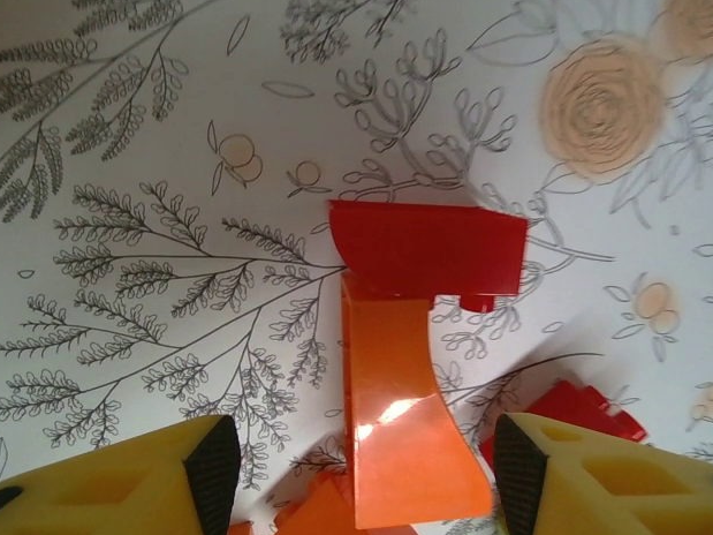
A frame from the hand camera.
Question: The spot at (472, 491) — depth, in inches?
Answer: 4.7 in

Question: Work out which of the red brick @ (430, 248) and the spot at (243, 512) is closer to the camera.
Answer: the red brick @ (430, 248)

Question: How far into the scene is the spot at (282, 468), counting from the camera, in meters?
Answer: 0.147 m

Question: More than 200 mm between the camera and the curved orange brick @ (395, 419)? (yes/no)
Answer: no

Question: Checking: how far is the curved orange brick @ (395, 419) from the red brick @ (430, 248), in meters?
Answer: 0.044 m

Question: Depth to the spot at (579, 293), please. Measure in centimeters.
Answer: 14.5 cm

